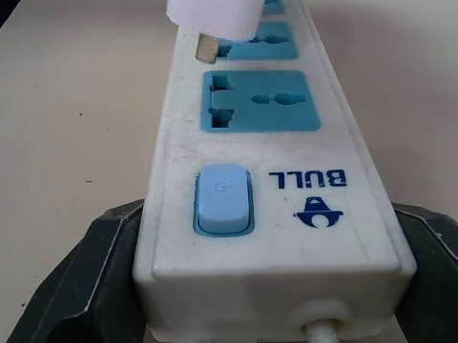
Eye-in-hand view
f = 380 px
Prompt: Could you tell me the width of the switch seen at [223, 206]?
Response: Probably around 0.4 in.

